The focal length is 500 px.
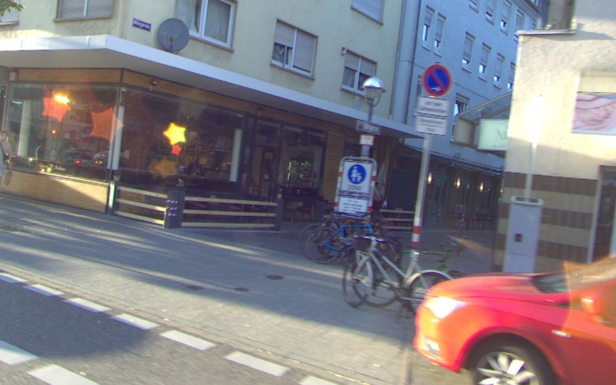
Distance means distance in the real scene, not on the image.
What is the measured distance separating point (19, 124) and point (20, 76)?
3.49 meters

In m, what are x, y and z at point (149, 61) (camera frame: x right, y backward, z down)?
(-3.58, -10.89, -2.84)

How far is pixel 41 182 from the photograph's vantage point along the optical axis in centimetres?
1328

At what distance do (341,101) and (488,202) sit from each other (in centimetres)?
1714

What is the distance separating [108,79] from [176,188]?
3.41m

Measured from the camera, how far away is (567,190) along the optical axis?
829 centimetres

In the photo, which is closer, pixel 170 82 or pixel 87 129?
pixel 170 82

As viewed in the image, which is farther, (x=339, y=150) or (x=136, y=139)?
(x=339, y=150)

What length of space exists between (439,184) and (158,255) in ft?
68.9

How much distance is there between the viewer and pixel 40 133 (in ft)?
50.4

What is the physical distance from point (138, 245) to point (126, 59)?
4351mm

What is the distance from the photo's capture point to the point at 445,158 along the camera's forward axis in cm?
2295

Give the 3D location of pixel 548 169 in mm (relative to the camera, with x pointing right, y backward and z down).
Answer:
(3798, -8445, -358)

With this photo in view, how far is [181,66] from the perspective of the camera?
11.5m

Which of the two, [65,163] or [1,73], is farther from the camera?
[65,163]

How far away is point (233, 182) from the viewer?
1568 centimetres

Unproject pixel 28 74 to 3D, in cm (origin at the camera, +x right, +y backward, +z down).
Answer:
(-815, -1369, -330)

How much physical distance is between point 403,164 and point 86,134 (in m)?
14.3

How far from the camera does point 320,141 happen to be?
18.6m

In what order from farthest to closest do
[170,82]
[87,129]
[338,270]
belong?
1. [87,129]
2. [170,82]
3. [338,270]

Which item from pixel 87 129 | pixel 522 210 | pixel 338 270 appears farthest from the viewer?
pixel 87 129

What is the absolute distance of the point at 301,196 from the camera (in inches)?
717

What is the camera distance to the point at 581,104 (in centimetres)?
710
